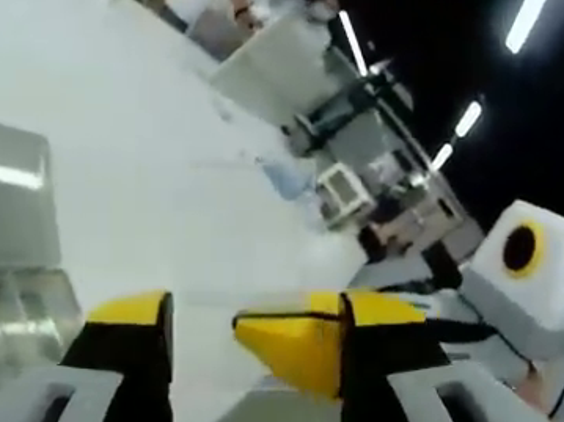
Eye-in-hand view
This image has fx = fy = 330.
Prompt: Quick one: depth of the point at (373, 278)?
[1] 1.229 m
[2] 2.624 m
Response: [1]

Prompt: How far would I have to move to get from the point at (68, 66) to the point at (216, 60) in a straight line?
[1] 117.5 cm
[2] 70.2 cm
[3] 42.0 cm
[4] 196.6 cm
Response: [1]

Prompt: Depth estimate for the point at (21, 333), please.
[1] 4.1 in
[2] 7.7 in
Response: [2]

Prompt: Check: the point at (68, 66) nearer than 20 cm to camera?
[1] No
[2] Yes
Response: [1]

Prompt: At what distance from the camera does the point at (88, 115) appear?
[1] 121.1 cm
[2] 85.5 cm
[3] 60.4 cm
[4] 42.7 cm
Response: [4]

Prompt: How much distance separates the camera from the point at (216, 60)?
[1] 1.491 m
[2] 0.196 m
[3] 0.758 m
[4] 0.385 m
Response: [1]

